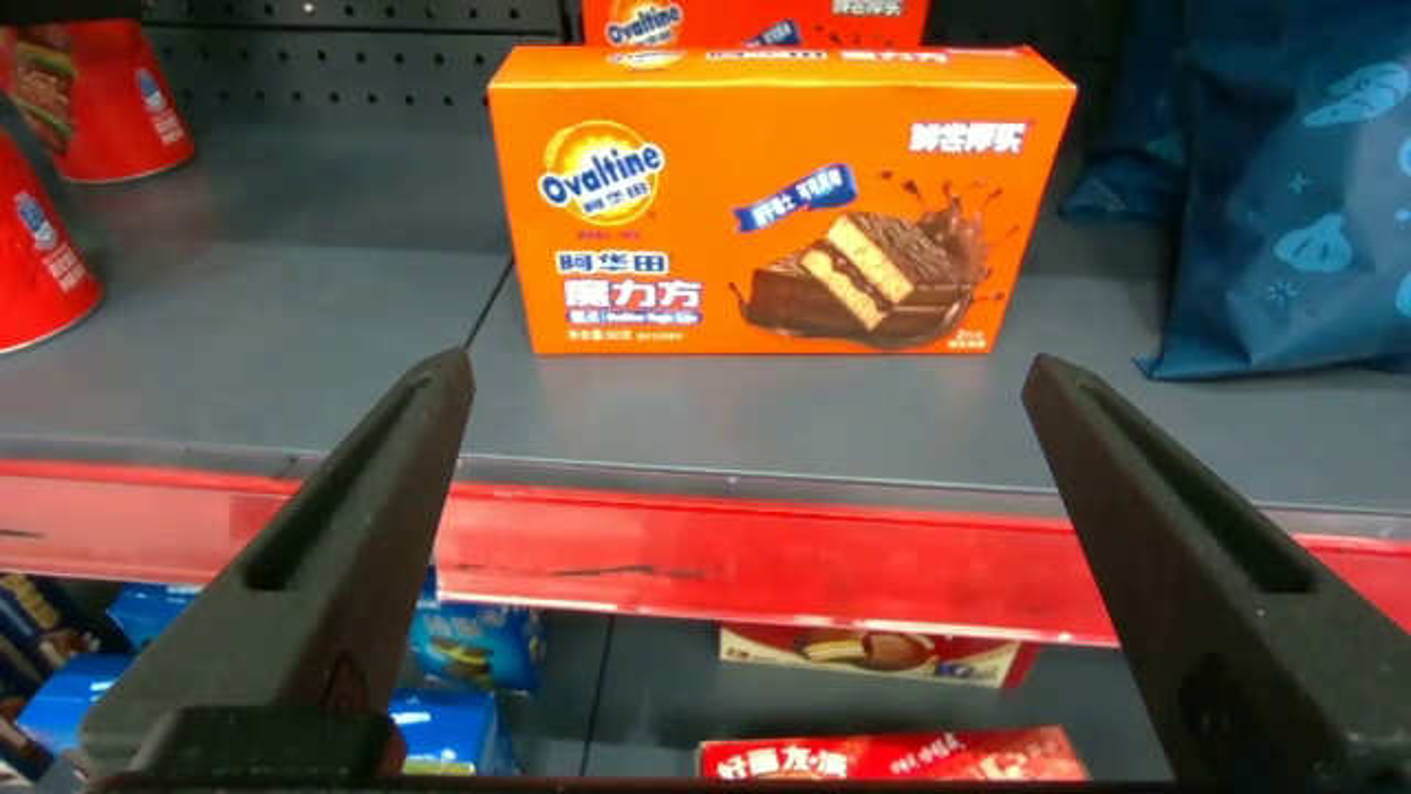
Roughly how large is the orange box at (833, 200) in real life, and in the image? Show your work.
Physical span: about 18.6 cm
Endpoints: (505, 200), (1039, 200)
Apparent span = 1039 - 505 = 534 px
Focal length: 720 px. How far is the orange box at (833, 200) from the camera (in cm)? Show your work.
Depth = focal length * physical span / apparent span = 720 * 18.6 / 534 = 25.1 cm
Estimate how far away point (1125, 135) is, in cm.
39.5
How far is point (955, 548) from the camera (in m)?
0.23
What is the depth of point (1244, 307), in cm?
26.3
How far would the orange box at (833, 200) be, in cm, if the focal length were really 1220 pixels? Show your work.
Depth = focal length * physical span / apparent span = 1220 * 18.6 / 534 = 42.5 cm
